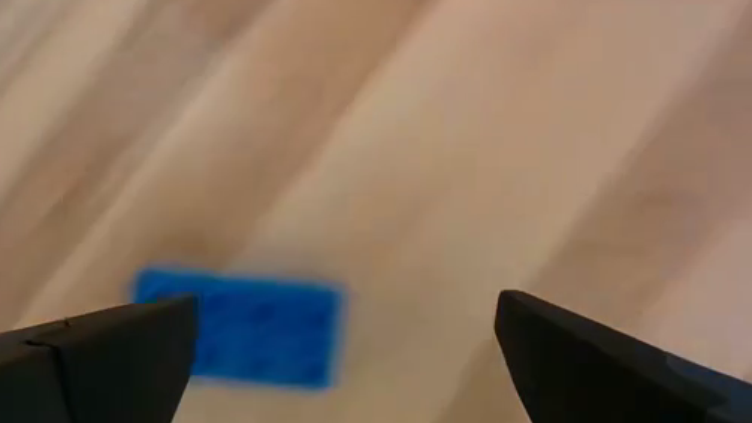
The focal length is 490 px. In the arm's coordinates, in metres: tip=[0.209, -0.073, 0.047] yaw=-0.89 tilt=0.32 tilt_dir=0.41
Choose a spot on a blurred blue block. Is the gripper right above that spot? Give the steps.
Blurred blue block: at (241, 328)
Spot straight below the gripper: (317, 275)
Error right in the picture ≈ -0.027 m
Error up in the picture ≈ -0.014 m
Picture right, in the arm's axes = (cos(yaw), sin(yaw)) = (cos(-0.89), sin(-0.89)) = (0.629, -0.777)
Picture up, in the arm's axes = (-sin(yaw), cos(yaw)) = (0.777, 0.629)
Move = error right × picture right + error up × picture up = -0.027 × (0.629, -0.777) + (-0.014) × (0.777, 0.629) = (-0.028, 0.012) m
Target = tip + move = (0.209, -0.073) + (-0.028, 0.012) = (0.181, -0.061) m
Distance to move = √((-0.028)² + 0.012²) = 0.030 m
Lined up (within 0.02 m)? 0.030 ≥ 0.02, so no
